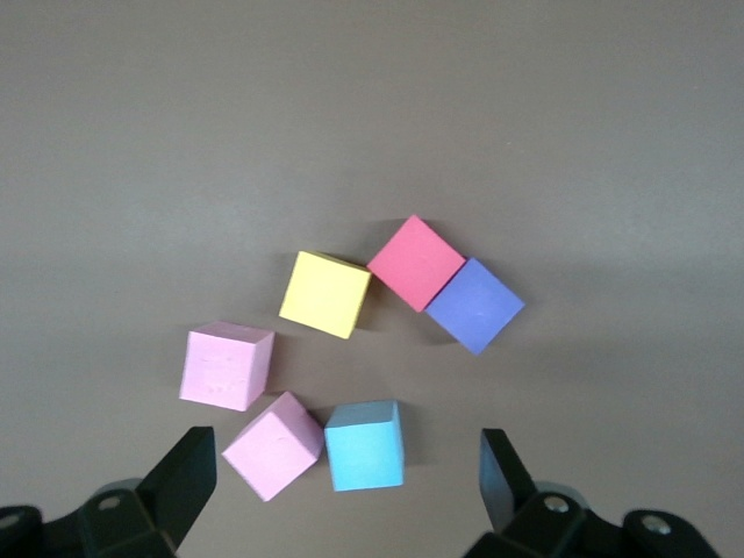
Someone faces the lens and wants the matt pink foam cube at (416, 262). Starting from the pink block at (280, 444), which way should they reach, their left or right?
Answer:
left
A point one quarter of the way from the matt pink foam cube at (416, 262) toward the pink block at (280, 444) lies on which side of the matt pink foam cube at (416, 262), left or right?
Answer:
left
